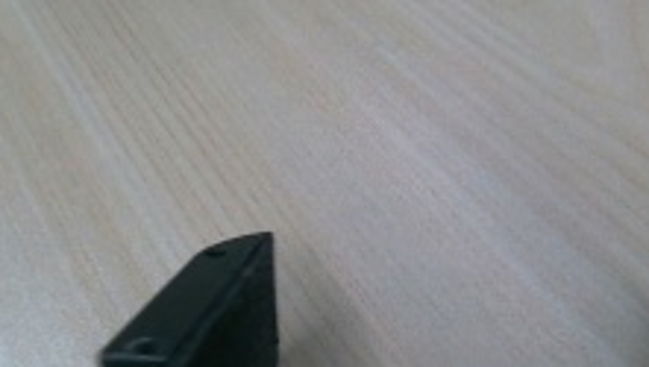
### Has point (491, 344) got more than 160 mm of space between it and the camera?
No

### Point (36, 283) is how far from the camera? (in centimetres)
12.1 cm

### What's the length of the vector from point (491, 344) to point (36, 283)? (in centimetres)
8.1 cm

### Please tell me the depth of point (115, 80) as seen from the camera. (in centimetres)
14.6 cm

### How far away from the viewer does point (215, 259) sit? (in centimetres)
8.4 cm

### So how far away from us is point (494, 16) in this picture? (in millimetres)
143 mm

